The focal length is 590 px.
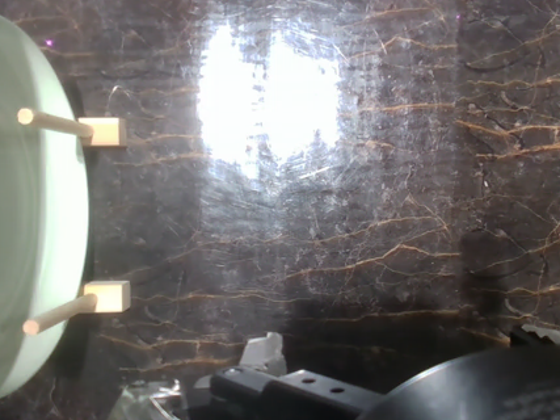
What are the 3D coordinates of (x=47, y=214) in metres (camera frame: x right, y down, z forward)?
(-0.153, 0.003, 0.396)

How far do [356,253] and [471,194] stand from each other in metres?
0.09

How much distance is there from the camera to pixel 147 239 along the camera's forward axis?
0.42m

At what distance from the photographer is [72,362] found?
42.8cm

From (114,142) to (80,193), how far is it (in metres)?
0.04

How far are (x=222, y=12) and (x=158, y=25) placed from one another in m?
0.05

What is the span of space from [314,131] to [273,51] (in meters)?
0.06

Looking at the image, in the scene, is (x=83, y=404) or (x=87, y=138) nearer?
(x=87, y=138)

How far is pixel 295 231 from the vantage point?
1.379 feet

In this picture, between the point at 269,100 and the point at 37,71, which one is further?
the point at 269,100

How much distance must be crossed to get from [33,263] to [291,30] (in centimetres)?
23.2

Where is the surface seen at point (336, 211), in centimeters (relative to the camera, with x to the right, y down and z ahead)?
(4.0, 0.1, 41.9)

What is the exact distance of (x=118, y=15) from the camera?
1.372 feet

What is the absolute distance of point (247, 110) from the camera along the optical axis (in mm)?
418

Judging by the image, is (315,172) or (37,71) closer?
(37,71)

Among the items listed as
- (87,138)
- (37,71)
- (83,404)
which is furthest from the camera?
(83,404)

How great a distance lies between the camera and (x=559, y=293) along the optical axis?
417 millimetres

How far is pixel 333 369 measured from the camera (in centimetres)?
42.3

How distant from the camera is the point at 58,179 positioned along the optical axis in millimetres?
400

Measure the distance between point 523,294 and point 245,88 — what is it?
0.24 metres

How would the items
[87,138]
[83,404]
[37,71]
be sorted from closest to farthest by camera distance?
[37,71]
[87,138]
[83,404]

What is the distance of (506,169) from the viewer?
0.41m

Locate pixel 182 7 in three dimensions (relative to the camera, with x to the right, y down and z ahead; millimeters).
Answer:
(-68, -142, 417)
